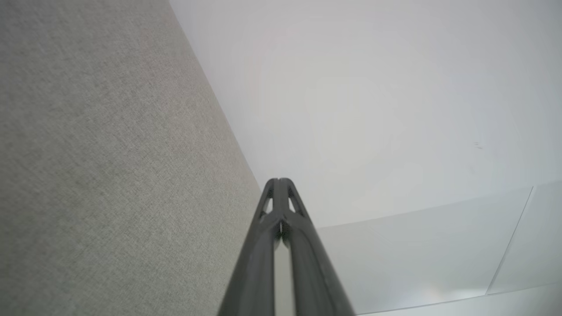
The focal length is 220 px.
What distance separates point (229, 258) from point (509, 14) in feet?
2.134

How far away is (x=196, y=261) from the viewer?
22.2cm

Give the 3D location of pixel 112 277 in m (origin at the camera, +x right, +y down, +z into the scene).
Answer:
(-0.116, 0.089, 0.144)

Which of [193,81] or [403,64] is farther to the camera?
[403,64]

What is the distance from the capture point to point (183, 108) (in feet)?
0.908

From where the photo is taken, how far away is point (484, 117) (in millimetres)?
499

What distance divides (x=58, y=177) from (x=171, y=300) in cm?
13.5

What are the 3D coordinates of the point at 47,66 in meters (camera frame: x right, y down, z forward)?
(-0.154, -0.056, 0.134)

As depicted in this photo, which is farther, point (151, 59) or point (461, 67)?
point (461, 67)

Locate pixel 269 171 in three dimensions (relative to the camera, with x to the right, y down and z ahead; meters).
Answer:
(-0.030, 0.070, 0.707)

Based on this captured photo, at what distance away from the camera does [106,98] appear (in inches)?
6.76

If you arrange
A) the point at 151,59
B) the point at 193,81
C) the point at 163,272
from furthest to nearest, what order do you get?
the point at 193,81 → the point at 151,59 → the point at 163,272

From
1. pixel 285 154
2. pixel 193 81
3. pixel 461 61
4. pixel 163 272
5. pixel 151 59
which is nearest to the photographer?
pixel 163 272

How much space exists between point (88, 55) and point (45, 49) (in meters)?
0.032

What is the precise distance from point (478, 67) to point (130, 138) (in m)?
0.634

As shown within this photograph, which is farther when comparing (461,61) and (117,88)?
(461,61)

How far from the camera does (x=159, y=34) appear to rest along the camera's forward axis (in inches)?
10.78

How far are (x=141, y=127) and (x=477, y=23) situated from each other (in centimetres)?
59.2

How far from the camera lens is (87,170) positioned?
5.69 inches

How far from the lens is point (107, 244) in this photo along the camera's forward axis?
0.480 feet

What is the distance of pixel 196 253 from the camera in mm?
224

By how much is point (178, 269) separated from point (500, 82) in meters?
0.688

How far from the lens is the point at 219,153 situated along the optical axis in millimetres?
339
